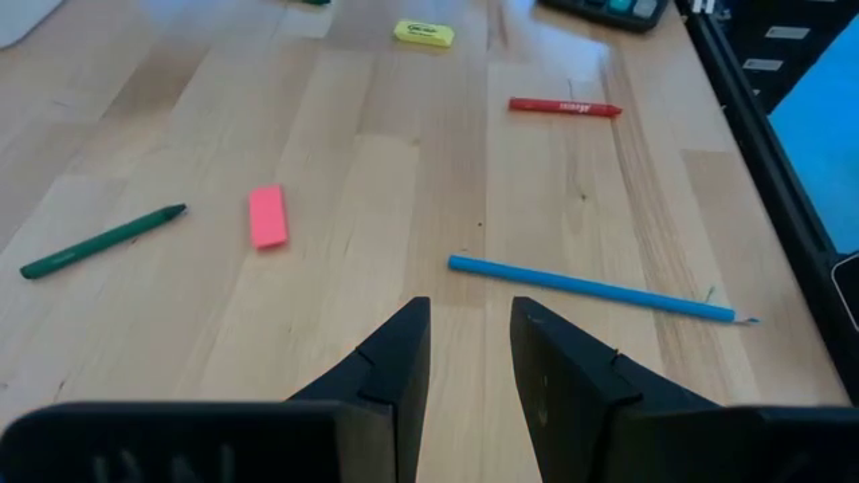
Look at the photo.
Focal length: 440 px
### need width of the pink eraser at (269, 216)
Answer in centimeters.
Roughly 2.2cm.

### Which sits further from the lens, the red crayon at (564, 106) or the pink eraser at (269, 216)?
The red crayon is the more distant one.

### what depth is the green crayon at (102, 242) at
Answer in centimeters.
Depth: 25.3cm.

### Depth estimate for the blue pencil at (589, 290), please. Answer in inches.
Around 9.6in.

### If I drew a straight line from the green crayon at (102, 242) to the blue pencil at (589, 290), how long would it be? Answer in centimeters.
They're about 28.4cm apart.

